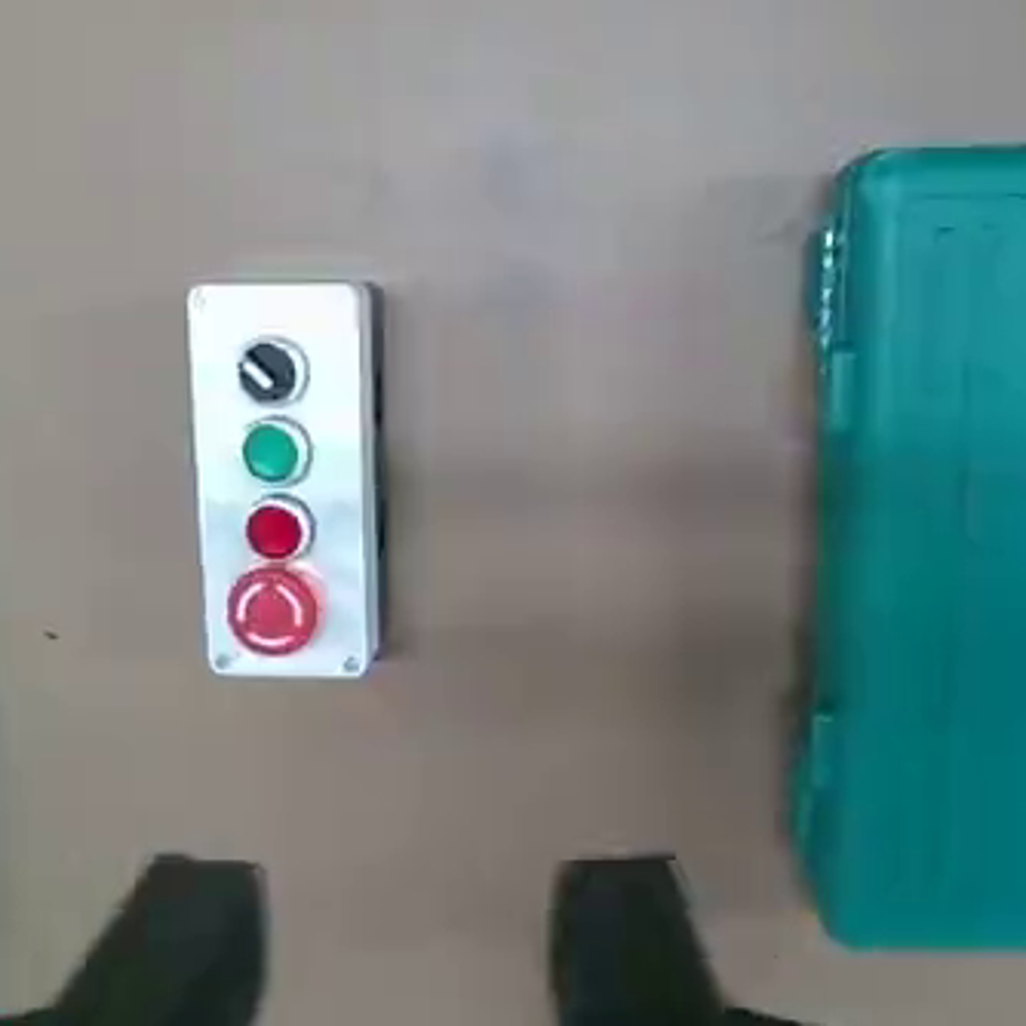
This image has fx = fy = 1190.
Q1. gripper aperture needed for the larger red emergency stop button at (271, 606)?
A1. 38 millimeters

